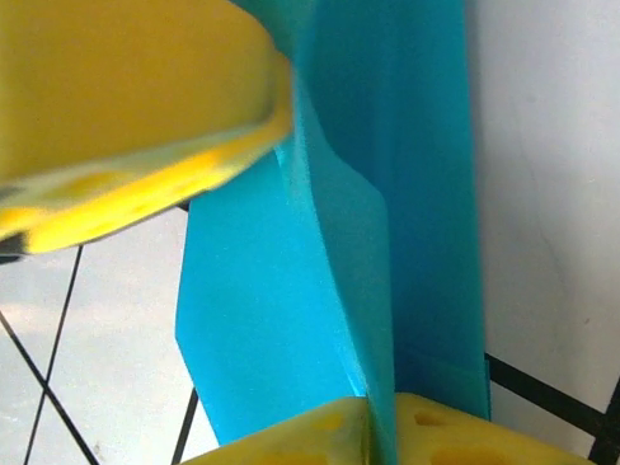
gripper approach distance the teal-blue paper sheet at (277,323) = 31 millimeters.
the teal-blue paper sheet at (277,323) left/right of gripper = Left.
